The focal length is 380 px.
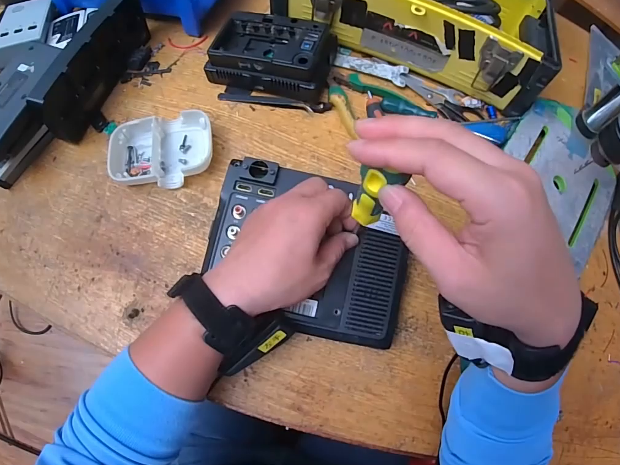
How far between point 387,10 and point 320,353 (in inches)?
14.88

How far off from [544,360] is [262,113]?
1.238ft

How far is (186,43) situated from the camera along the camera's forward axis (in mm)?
452

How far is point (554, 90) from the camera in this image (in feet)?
1.60

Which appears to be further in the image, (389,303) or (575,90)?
(575,90)

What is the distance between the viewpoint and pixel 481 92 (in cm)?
42.7

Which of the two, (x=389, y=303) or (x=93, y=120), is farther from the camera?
(x=93, y=120)

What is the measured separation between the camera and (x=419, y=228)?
0.19 m

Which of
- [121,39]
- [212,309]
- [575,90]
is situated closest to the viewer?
[212,309]

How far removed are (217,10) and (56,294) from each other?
0.43m

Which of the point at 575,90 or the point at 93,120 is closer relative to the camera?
the point at 93,120

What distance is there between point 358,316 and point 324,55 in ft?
0.95

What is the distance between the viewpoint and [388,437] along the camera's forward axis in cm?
33.8

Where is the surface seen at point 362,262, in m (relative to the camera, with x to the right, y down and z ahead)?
(0.049, 0.027, 0.346)

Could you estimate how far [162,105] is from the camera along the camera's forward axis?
0.43 m

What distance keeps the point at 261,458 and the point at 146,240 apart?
0.38 m

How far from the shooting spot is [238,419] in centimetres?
49.4

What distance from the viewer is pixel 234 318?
0.825 feet

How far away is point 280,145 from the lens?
0.41 m

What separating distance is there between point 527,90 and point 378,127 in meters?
0.31

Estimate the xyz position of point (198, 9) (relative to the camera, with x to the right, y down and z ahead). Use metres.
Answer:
(-0.143, -0.290, 0.411)

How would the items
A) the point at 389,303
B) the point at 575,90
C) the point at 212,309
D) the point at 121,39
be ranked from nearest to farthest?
the point at 212,309, the point at 389,303, the point at 121,39, the point at 575,90

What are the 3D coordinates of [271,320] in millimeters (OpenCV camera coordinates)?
(-30, 68, 288)
